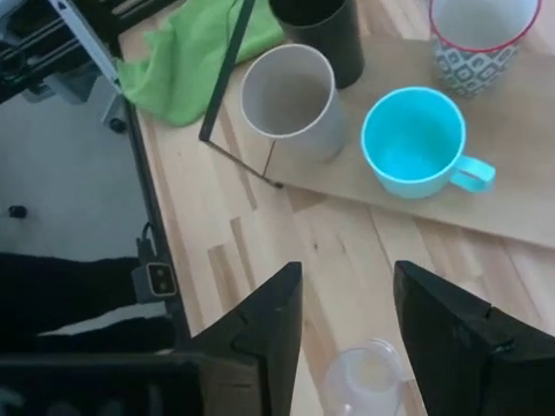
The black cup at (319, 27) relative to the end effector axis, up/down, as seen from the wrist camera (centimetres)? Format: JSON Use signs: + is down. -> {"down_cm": -9.0}
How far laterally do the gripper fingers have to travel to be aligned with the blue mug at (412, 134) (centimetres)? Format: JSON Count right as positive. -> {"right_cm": 9.2}
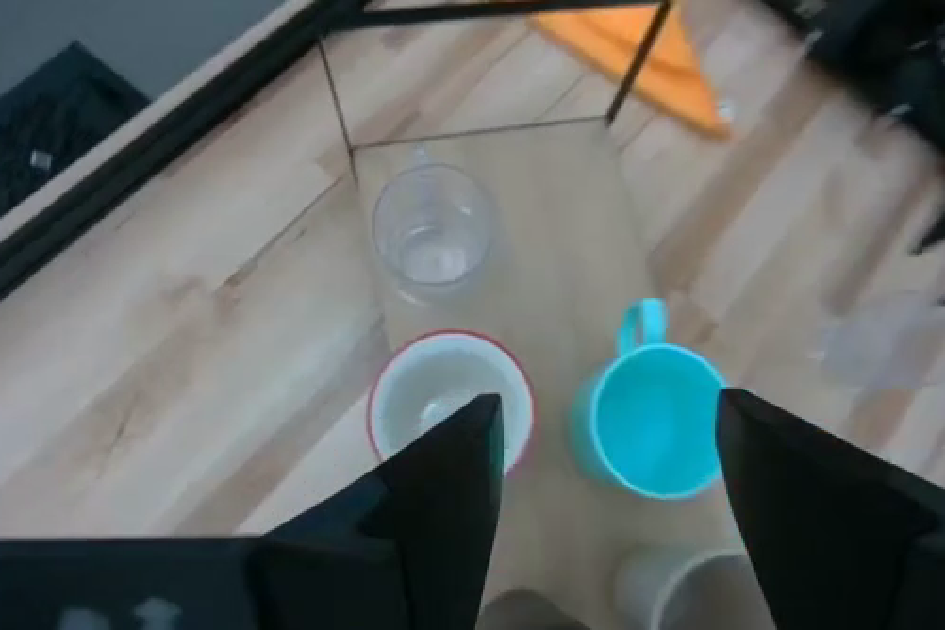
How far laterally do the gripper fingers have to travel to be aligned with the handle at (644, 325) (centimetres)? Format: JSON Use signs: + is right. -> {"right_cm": 4.5}
